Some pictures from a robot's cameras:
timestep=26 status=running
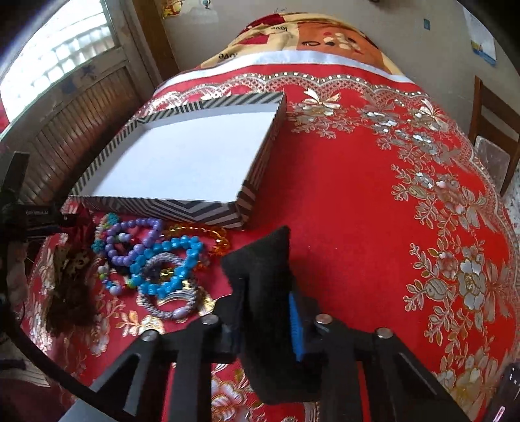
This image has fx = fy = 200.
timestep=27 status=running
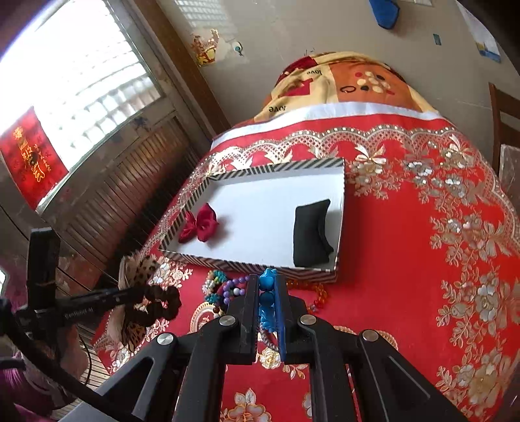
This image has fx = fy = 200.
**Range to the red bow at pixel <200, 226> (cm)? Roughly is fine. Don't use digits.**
Thirty-eight centimetres

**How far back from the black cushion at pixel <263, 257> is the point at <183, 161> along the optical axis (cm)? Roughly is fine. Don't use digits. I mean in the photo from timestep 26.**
Thirteen centimetres

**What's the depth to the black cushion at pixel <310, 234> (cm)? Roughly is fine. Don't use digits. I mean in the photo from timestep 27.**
Twenty-five centimetres

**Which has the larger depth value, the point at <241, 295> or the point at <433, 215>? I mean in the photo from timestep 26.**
The point at <433, 215>

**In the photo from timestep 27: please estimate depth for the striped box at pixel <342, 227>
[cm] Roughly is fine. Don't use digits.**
Twenty-four centimetres

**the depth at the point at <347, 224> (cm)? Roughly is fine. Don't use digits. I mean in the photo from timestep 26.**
Sixteen centimetres

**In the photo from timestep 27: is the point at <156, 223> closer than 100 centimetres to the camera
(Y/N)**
Y

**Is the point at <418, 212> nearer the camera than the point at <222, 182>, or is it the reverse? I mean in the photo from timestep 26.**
The point at <418, 212>

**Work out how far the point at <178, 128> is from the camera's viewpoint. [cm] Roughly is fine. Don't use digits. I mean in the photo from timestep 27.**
Seventy centimetres

